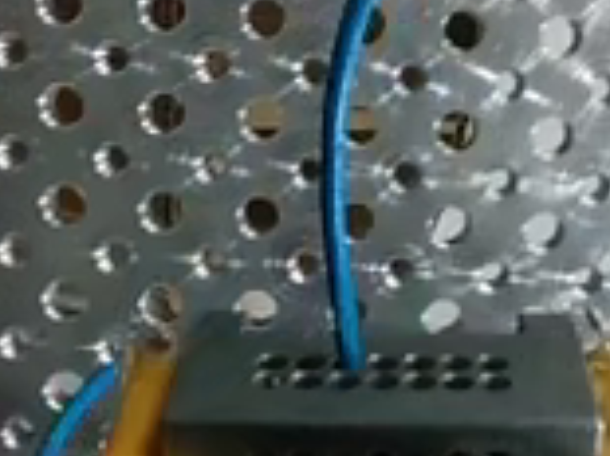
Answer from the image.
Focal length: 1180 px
> Is the separation between the connector located at (375, 399) and the camera under 2 inches?
No
> Is the separation between pixel (450, 17) and the camera under 6.9 inches?
No
> Is the separation between pixel (202, 49) and the camera under 17 inches?
Yes
> Is the separation between pixel (474, 367) and the camera under 2 inches?
No
> Is the separation between pixel (242, 53) and the camera under 6 inches?
No
> Is the separation between pixel (403, 351) and the camera under 12 inches?
Yes
